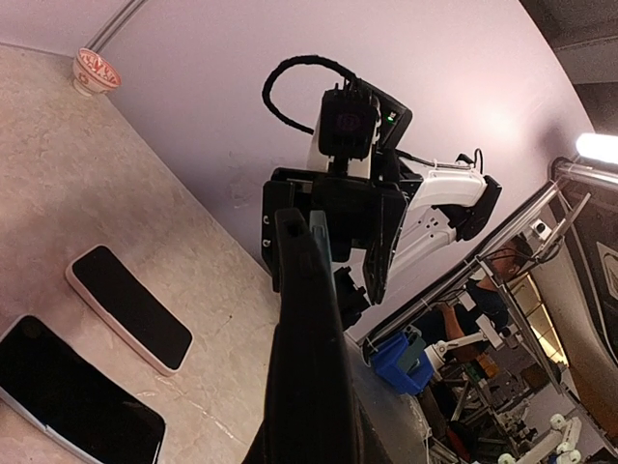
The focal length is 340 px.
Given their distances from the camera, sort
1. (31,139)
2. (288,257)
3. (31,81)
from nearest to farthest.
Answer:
(288,257) < (31,139) < (31,81)

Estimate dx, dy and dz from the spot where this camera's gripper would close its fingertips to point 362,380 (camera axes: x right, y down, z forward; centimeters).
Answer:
(11.4, 27.5, 60.7)

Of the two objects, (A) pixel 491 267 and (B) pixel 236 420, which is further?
(A) pixel 491 267

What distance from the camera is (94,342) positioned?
0.249 m

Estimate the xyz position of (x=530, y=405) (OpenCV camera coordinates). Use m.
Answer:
(2.319, 1.817, 2.748)

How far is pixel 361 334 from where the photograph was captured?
866 mm

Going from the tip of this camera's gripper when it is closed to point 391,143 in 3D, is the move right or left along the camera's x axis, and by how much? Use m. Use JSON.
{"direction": "right", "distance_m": 0.080}

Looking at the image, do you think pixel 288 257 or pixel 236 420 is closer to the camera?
pixel 288 257

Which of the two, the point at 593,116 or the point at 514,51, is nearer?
the point at 514,51

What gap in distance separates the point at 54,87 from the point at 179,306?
443mm

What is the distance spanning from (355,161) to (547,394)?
12.947 ft

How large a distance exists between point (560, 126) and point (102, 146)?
104.7cm

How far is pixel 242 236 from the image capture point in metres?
0.782

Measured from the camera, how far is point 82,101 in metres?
0.498

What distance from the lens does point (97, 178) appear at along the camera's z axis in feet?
1.355

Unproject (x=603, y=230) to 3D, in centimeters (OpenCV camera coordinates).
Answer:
(315.5, -2.3, 272.7)

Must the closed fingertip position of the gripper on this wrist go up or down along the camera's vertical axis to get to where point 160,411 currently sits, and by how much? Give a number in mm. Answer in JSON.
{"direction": "down", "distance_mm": 109}

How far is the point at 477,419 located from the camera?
2997 millimetres

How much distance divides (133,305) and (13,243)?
139mm

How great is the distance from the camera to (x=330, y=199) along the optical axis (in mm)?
250

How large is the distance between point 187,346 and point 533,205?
0.846m

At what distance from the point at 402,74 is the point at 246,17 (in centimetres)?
36.8

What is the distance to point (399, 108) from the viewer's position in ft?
0.995

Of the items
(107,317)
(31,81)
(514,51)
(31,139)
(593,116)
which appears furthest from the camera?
(593,116)

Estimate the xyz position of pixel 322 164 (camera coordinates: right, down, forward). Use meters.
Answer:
(0.009, -0.052, 0.261)

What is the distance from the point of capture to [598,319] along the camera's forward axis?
3.498m

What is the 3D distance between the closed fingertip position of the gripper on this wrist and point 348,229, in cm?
17.4
